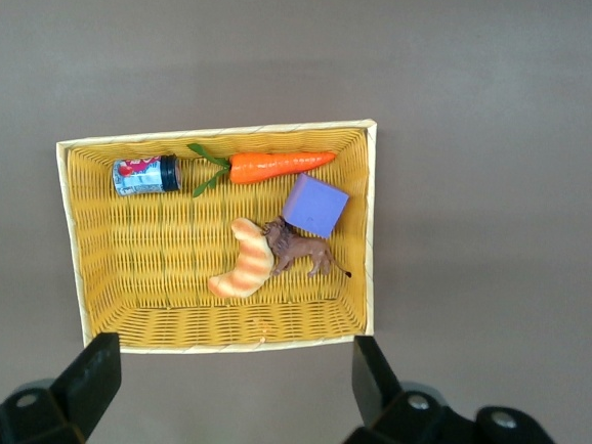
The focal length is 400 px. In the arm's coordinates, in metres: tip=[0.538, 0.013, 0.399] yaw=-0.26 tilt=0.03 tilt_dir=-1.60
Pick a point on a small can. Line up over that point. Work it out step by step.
Small can: at (152, 175)
Spot straight below the gripper: (254, 201)
Error right in the image ≈ -0.126 m
Error up in the image ≈ 0.042 m
Image right, in the arm's axes = (cos(yaw), sin(yaw)) = (cos(-0.26), sin(-0.26)) = (0.966, -0.257)
Image up, in the arm's axes = (-sin(yaw), cos(yaw)) = (0.257, 0.966)
Move = error right * image right + error up * image up = -0.126 * (0.966, -0.257) + 0.042 * (0.257, 0.966) = (-0.111, 0.073) m
Target = tip + move = (0.538, 0.013) + (-0.111, 0.073) = (0.427, 0.086) m
Length of the move = sqrt((-0.111)^2 + 0.073^2) = 0.133 m
Lined up before moving (within 0.02 m)? 0.133 >= 0.02, so no
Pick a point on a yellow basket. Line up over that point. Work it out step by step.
Yellow basket: at (146, 252)
Spot straight below the gripper: (254, 201)
Error right in the image ≈ -0.153 m
Error up in the image ≈ -0.072 m
Image right, in the arm's axes = (cos(yaw), sin(yaw)) = (cos(-0.26), sin(-0.26)) = (0.966, -0.257)
Image up, in the arm's axes = (-sin(yaw), cos(yaw)) = (0.257, 0.966)
Move = error right * image right + error up * image up = -0.153 * (0.966, -0.257) + (-0.072) * (0.257, 0.966) = (-0.166, -0.030) m
Target = tip + move = (0.538, 0.013) + (-0.166, -0.030) = (0.372, -0.017) m
Length of the move = sqrt((-0.166)^2 + (-0.030)^2) = 0.169 m
Lined up before moving (within 0.02 m)? 0.169 >= 0.02, so no
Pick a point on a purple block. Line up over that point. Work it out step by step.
Purple block: at (315, 204)
Spot straight below the gripper: (254, 201)
Error right in the image ≈ 0.078 m
Error up in the image ≈ 0.005 m
Image right, in the arm's axes = (cos(yaw), sin(yaw)) = (cos(-0.26), sin(-0.26)) = (0.966, -0.257)
Image up, in the arm's axes = (-sin(yaw), cos(yaw)) = (0.257, 0.966)
Move = error right * image right + error up * image up = 0.078 * (0.966, -0.257) + 0.005 * (0.257, 0.966) = (0.077, -0.015) m
Target = tip + move = (0.538, 0.013) + (0.077, -0.015) = (0.615, -0.002) m
Length of the move = sqrt(0.077^2 + (-0.015)^2) = 0.078 m
Lined up before moving (within 0.02 m)? 0.078 >= 0.02, so no
